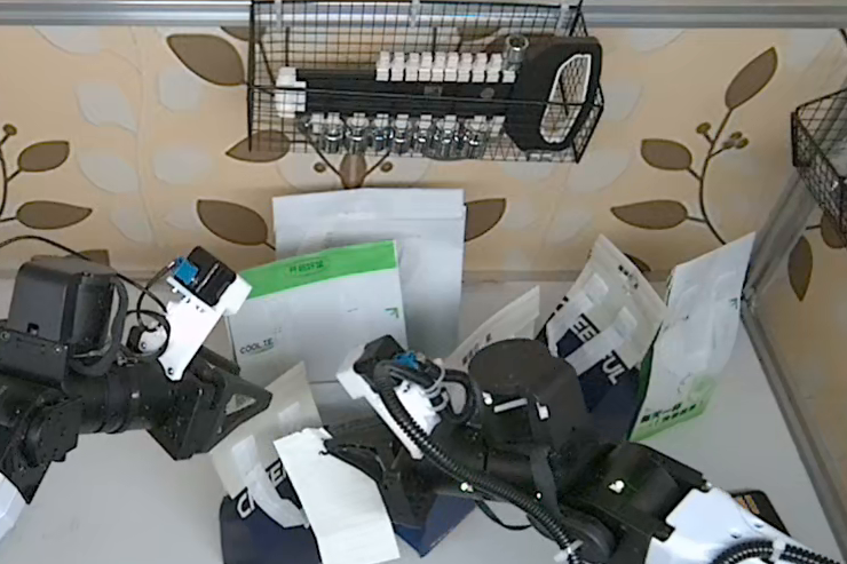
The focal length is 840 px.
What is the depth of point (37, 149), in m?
1.10
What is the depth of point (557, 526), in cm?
54.2
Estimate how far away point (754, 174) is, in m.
1.09
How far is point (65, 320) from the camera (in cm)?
53.5
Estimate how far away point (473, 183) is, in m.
1.13
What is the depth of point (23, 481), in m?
0.50
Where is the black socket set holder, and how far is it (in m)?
(539, 93), 0.850 m
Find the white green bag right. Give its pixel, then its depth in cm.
(695, 342), 93.5 cm
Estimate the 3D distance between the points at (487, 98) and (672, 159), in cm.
38.3
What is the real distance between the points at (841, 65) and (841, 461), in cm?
48.5
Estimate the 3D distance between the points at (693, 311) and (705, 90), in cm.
29.9
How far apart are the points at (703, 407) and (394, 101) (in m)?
0.55
